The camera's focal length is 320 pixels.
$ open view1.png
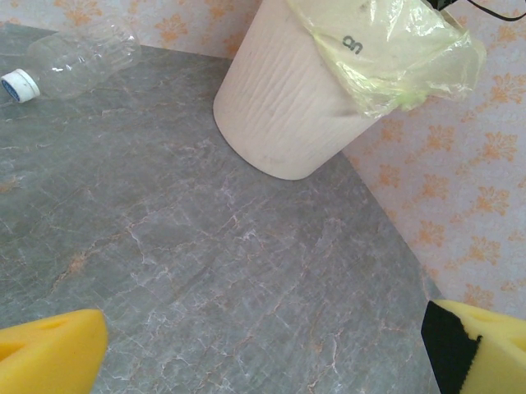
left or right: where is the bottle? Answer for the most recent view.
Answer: Left.
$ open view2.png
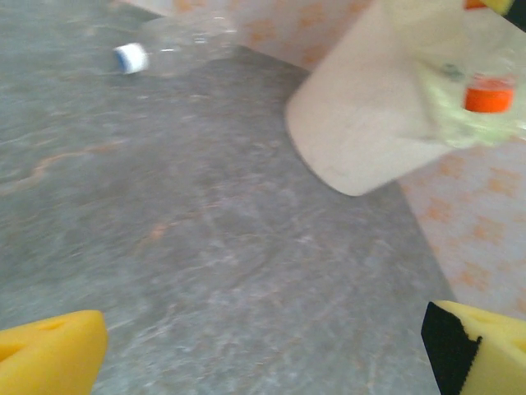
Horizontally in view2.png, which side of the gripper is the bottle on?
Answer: Left.
